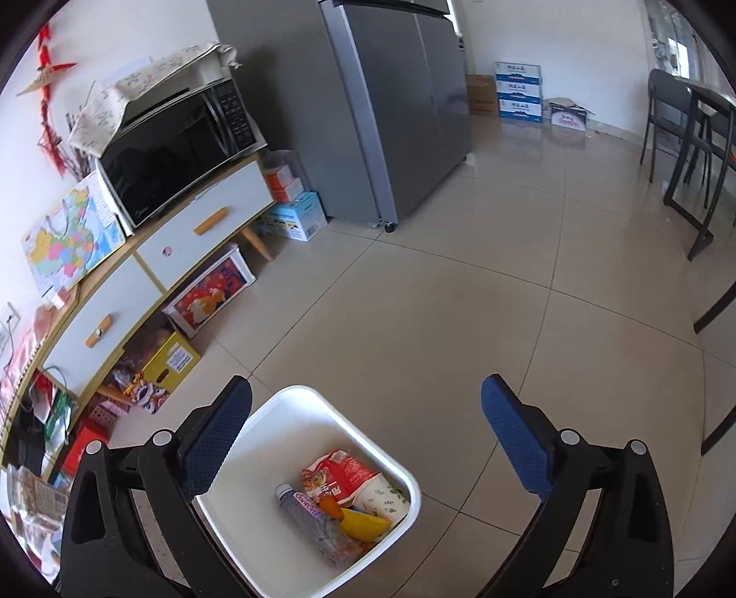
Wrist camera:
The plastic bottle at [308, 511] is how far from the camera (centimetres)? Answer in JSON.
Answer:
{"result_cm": 37.9}
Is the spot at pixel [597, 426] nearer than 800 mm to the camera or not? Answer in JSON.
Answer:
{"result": true}
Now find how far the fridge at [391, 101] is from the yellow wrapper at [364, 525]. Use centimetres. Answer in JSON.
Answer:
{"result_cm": 101.2}
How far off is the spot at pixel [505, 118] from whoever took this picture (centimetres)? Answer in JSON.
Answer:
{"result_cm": 188.4}
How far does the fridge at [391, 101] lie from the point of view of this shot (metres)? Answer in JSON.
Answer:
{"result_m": 0.698}
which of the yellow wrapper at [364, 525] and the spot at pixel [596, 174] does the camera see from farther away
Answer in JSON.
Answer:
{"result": "spot at pixel [596, 174]"}
